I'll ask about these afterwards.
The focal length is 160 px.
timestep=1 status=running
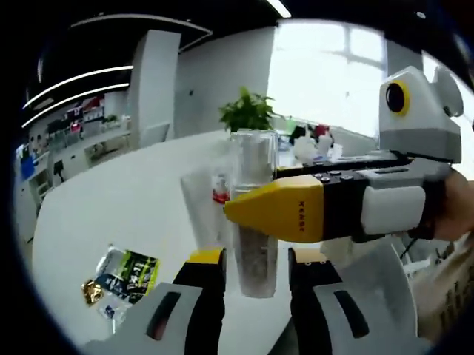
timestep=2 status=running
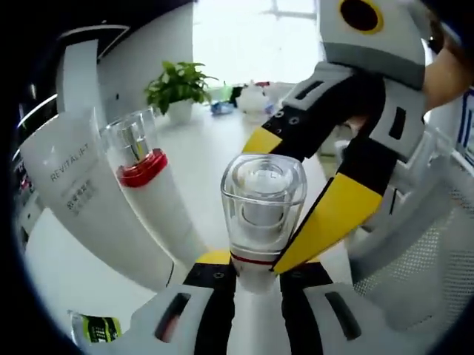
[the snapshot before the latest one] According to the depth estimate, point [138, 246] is 0.9 ft from the camera.
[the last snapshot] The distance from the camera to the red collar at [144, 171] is 0.3 ft.
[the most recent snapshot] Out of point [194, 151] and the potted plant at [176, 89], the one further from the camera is the potted plant at [176, 89].
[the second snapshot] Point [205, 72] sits 5.5 ft from the camera.
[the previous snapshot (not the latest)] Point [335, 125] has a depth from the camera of 6.0 ft.
